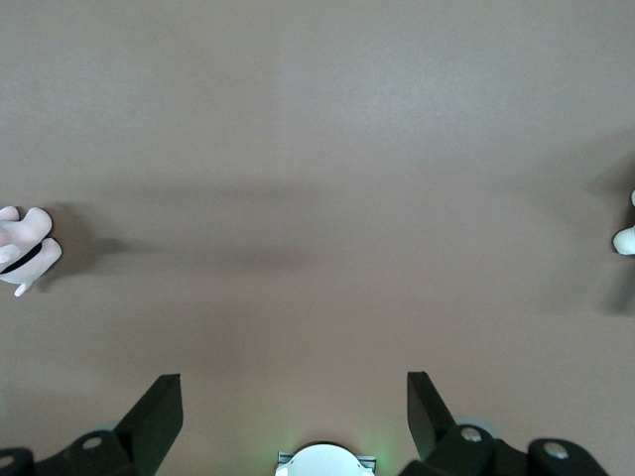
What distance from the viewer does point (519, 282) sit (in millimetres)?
611

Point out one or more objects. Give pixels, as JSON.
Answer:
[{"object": "white paw", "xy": [625, 238]}]

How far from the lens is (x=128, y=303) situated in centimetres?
64.8

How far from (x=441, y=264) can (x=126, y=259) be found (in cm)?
50.9

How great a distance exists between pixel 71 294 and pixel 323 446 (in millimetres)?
521

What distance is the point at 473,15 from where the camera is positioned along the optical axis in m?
0.514

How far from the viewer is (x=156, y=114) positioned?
1.849 ft

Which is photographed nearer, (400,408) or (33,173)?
(33,173)

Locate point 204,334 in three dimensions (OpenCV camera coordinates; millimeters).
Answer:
(-197, 163, 657)

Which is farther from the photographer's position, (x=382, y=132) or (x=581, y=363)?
(x=581, y=363)

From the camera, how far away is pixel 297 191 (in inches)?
23.09

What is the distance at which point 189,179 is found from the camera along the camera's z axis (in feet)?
1.930

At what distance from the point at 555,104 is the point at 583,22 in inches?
4.18

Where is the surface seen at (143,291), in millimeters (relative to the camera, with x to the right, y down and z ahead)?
(-296, 86, 640)

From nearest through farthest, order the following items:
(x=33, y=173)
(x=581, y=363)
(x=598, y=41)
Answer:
(x=598, y=41)
(x=33, y=173)
(x=581, y=363)

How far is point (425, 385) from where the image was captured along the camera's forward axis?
5.24 inches

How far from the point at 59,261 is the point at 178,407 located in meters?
0.617

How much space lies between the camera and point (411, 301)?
2.056 feet
